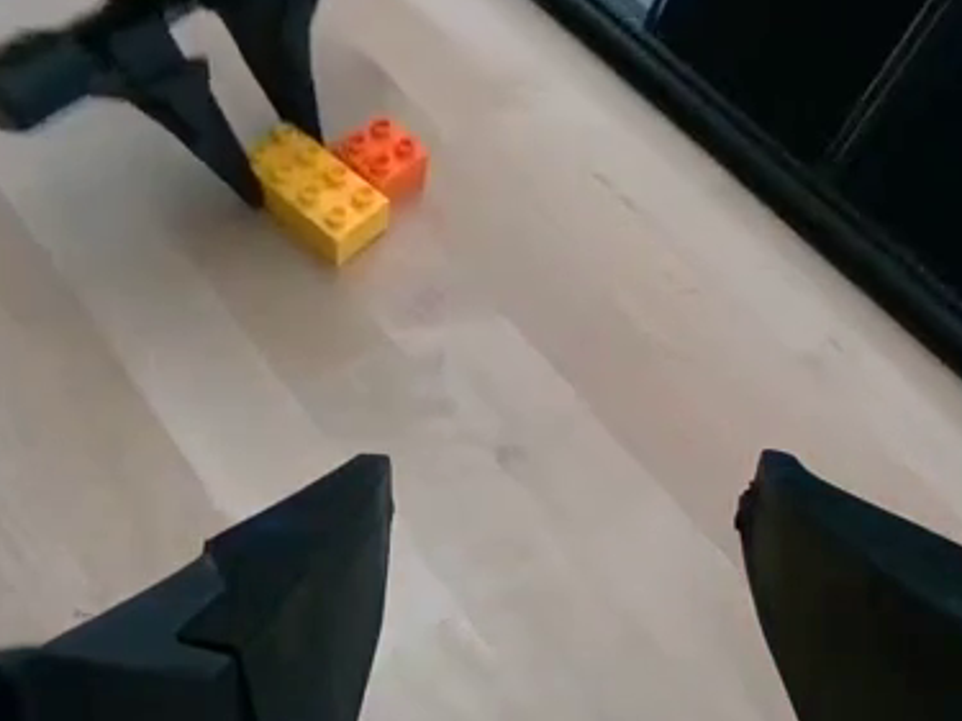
Give the true size of the yellow brick along its longest axis.
(a) 0.07 m (b) 0.04 m (c) 0.02 m

a

How far back from the lens is the yellow brick?
(a) 0.18 m (b) 0.36 m (c) 0.09 m

b

Set the gripper width for the small orange block @ (380,152): how wide is it?
(a) 0.34 m (b) 0.08 m (c) 0.16 m (d) 0.04 m

d

How broad is the yellow brick (meters)?

0.04 m

